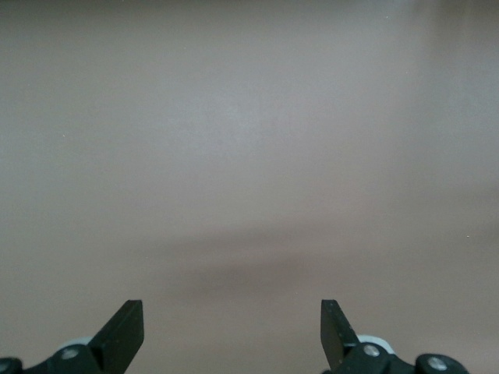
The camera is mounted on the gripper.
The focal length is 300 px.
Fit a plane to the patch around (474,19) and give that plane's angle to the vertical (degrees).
90 deg.

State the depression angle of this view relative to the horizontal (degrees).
85 deg.

